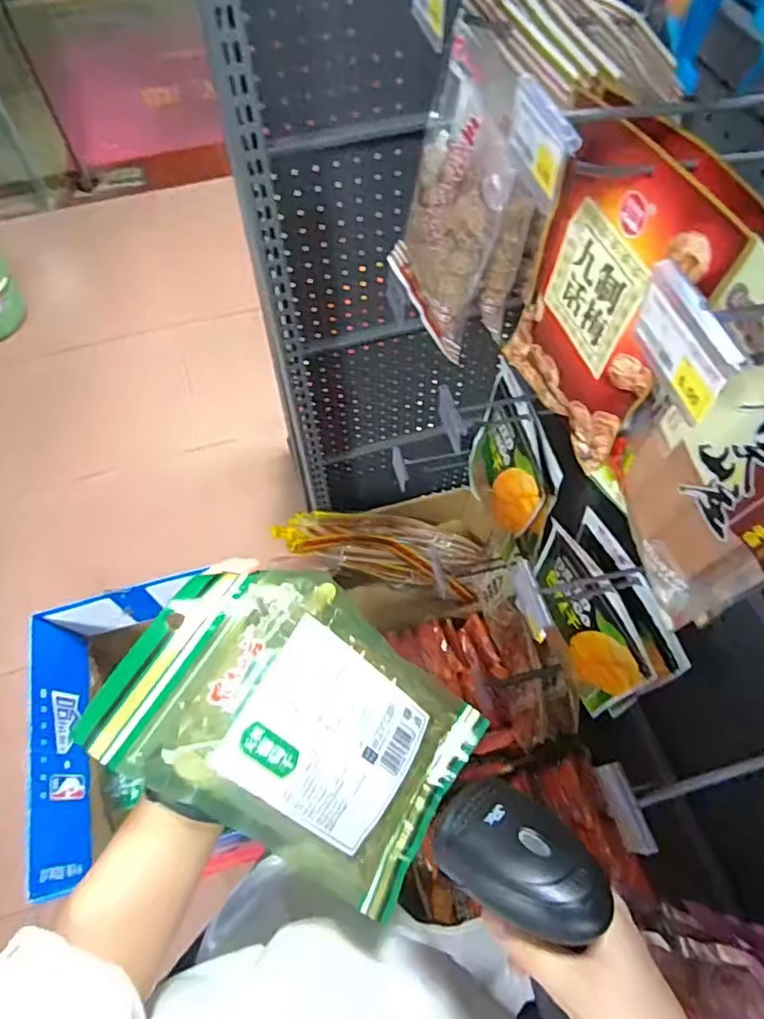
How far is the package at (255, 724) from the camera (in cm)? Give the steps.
Opposite edges: (131, 646), (436, 814)
Real size ≈ 22.4 cm
Size in pixels = √((436 − 131)² + (814 − 646)²) = 348 px
Focal length ≈ 590 px
Depth = focal length × real size ÷ size in pixels = 590 × 22.4 ÷ 348 = 38.0 cm
